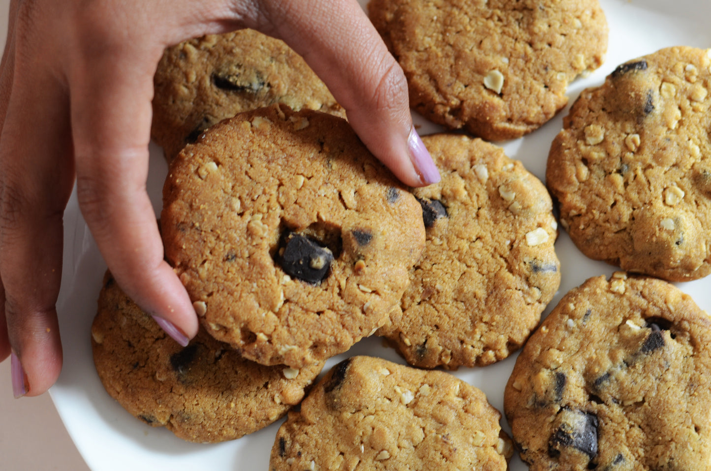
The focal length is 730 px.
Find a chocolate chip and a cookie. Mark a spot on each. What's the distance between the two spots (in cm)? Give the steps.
Chocolate chip: pixel (304, 258), depth ≈ 17.0 cm
Cookie: pixel (289, 235), depth ≈ 17.2 cm
Offset across the image ≈ 0.7 cm
Depth offset = 17.2 − 17.0 = 0.2 cm
Total distance = √(offset across the image² + depth offset²) = √(0.7² + 0.2²) = 0.7 cm
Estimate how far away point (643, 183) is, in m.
0.19
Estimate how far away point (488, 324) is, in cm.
19.1
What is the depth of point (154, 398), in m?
0.19
